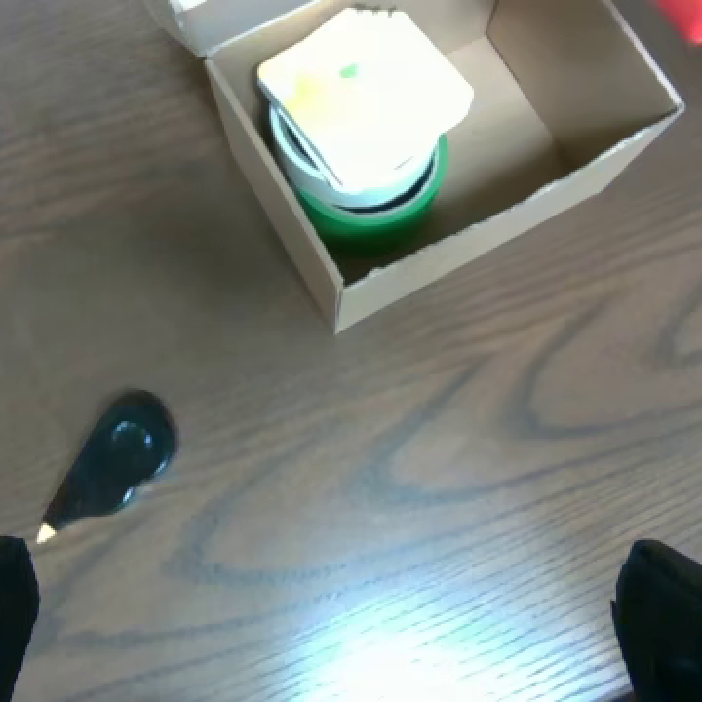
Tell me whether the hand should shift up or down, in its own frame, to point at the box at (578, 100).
up

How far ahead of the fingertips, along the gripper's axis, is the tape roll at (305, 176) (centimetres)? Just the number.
24.9

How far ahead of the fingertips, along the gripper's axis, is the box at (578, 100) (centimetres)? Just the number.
32.1

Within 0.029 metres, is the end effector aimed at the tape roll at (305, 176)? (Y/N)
Y.

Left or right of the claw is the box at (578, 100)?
right

